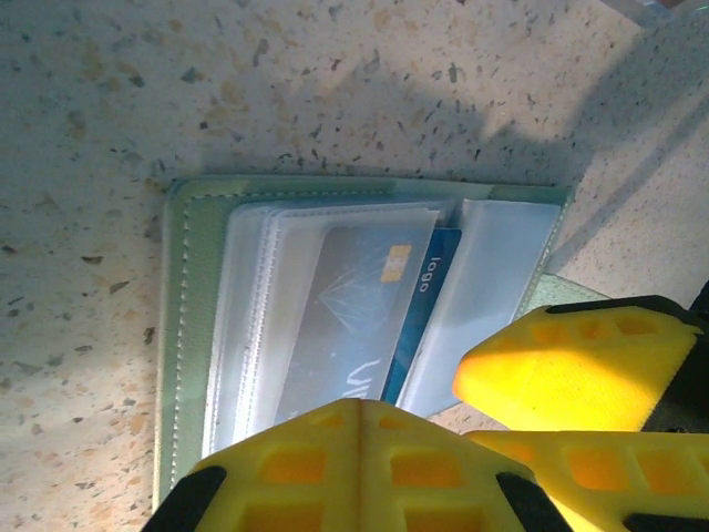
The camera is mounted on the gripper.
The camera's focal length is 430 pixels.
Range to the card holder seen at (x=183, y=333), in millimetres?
91mm
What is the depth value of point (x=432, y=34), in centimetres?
10.2cm
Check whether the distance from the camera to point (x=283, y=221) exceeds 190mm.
nope
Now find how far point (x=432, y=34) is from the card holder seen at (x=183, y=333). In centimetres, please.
8.9cm
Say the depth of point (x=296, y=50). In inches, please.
3.3in
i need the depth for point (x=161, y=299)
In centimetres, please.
9.0cm
